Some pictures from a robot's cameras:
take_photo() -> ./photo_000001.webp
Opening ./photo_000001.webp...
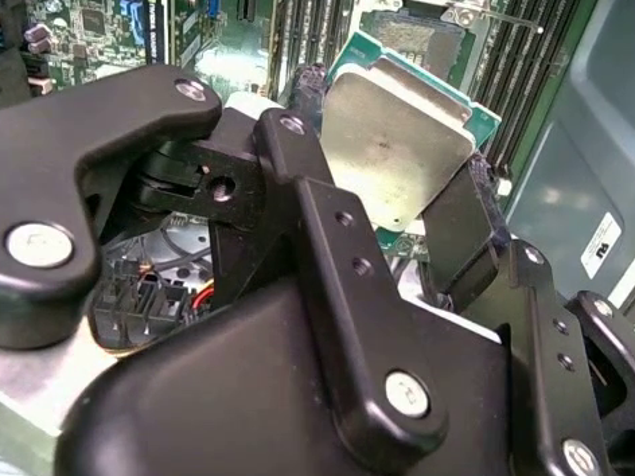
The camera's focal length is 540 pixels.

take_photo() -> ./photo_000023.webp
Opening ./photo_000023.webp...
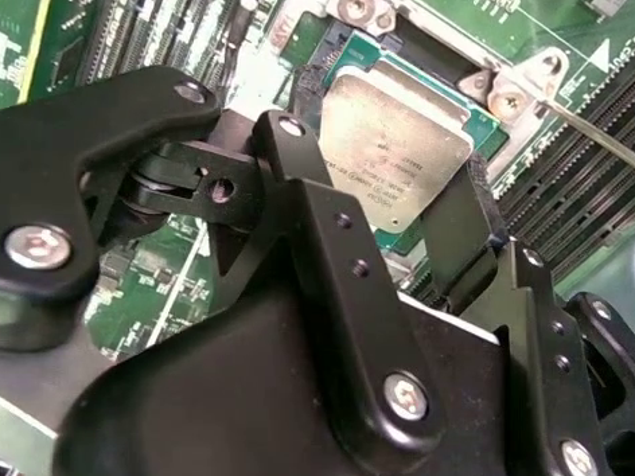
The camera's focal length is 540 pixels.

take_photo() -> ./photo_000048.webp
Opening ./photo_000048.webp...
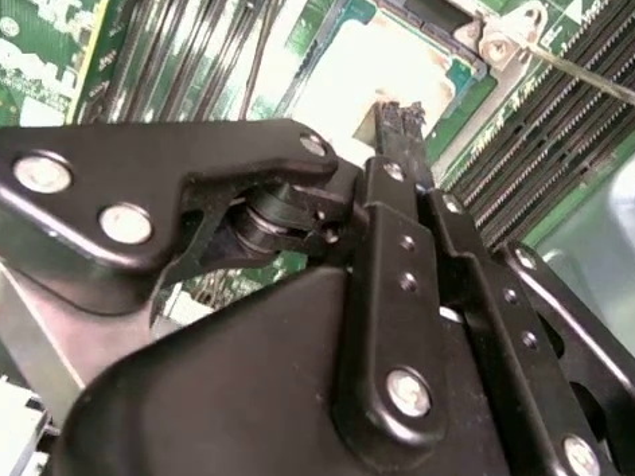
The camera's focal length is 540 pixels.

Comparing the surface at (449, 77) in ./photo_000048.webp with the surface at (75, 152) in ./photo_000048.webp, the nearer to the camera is the surface at (75, 152) in ./photo_000048.webp.
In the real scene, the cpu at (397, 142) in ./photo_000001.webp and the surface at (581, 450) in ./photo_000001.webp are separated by 4.0 inches, point to point.
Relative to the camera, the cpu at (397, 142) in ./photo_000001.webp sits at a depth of 6.2 inches.
